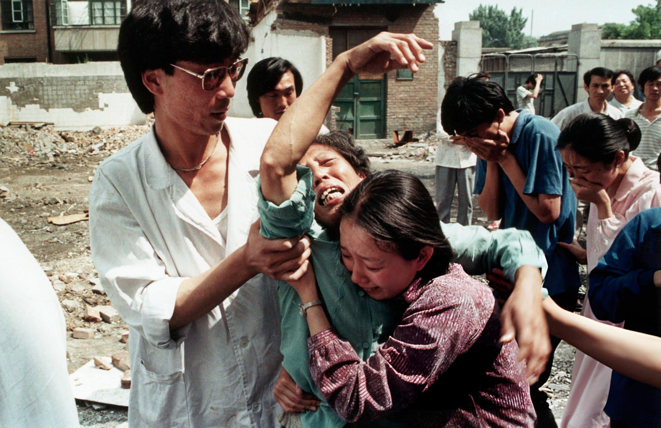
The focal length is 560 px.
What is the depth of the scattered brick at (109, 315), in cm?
500.0
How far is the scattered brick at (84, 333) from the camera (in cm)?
464.1
